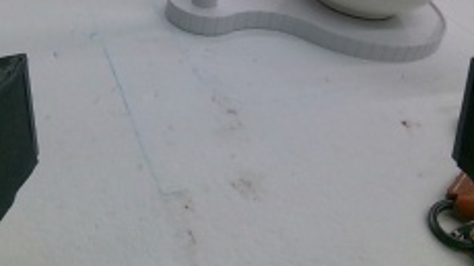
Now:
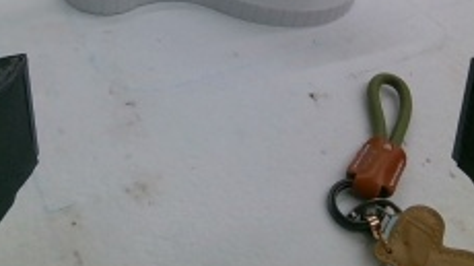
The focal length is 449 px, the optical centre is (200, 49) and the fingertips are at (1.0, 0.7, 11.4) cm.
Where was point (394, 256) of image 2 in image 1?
out of view
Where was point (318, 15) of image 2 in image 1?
[406, 51]
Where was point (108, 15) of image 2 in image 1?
[207, 35]
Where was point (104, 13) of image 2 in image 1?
[204, 33]
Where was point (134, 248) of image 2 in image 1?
[243, 236]
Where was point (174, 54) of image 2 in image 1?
[269, 74]
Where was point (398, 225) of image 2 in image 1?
out of view
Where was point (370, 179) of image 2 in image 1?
[473, 201]
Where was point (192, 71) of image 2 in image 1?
[287, 90]
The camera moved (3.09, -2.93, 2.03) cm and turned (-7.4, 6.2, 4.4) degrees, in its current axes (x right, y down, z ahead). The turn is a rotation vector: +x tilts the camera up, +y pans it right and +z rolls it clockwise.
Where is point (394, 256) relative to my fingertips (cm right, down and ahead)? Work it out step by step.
Same point in image 1: out of view, so can't triangulate
Estimated depth ~ 20.1 cm
Right of the camera ~ 8.8 cm
Down from the camera ~ 9.4 cm
Offset = (right, down, depth) - fingertips = (8.8, 9.4, 20.1) - (1.0, 0.7, 11.4) = (7.8, 8.7, 8.7) cm
Between the fingers? no
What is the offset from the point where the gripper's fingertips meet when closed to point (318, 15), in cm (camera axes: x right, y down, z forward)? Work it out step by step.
Same point in image 1: (406, 51)
Lens distortion: small
With the camera's turn undone = (406, 51) rotated by (7.4, -6.2, -4.4) degrees = (349, -20)
Parallax in y = -20 - 15 = -35 px
Pixels from centre = -20 - 49 = -69 px
Depth = (focal length * move down - pixels from centre * move ahead) / parallax = (449 * (-2.93) - (-69) * 2.03) / (-35) = (-1315.57 - (-140.07)) / (-35) = -1175.5 / (-35) = 33.6 cm
Right of the camera = (x - centre x) * depth / focal length = (318 - 200) * 33.6 / 449 = 8.8 cm
Down from the camera = (y - centre y) * depth / focal length = (15 - 49) * 33.6 / 449 = -2.5 cm
Offset = (right, down, depth) - fingertips = (8.8, -2.5, 33.6) - (1.0, 0.7, 11.4) = (7.8, -3.2, 22.2) cm
Between the fingers? no
